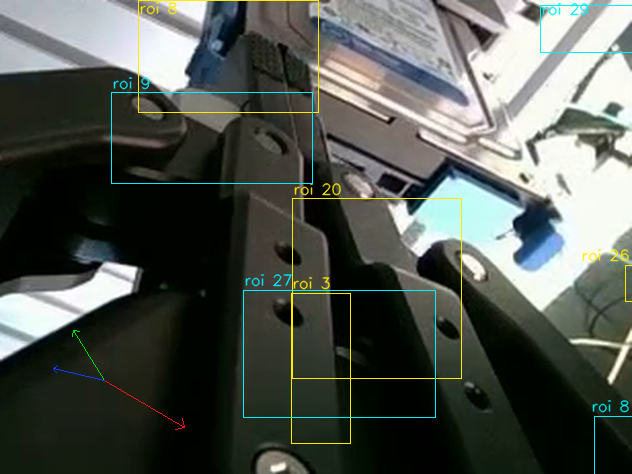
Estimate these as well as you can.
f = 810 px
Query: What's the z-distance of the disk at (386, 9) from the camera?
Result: 28.7cm
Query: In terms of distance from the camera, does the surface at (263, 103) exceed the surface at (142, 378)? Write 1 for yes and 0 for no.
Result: 1
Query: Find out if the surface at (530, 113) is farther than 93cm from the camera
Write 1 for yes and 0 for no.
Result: 0
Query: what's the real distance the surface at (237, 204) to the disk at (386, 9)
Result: 20.5cm
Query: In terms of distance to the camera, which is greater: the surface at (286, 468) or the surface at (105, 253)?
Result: The surface at (105, 253)
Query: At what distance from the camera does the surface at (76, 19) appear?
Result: 36.3cm
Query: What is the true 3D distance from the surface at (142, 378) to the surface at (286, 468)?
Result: 1.7cm
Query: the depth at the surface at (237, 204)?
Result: 10.1cm
